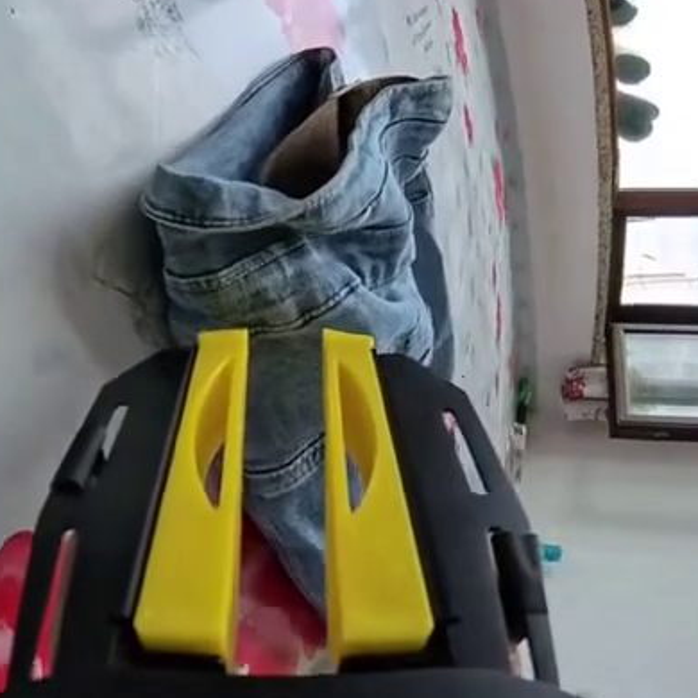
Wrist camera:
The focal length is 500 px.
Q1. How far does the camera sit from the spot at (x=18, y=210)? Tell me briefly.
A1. Looks like 13.0 centimetres.

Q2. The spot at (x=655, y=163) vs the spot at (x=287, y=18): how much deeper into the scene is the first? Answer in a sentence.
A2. The gap is 152.2 centimetres.

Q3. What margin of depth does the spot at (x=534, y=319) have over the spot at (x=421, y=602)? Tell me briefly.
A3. Something like 211.1 centimetres.

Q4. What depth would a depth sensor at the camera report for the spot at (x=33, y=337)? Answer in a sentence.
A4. It's about 13.7 centimetres away.

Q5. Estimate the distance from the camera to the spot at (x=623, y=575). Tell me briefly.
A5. Depth: 178.3 centimetres.

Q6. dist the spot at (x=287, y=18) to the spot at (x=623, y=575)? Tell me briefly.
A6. Best guess: 221.3 centimetres.

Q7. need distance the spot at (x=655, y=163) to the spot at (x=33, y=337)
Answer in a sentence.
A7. It's about 229.0 centimetres.

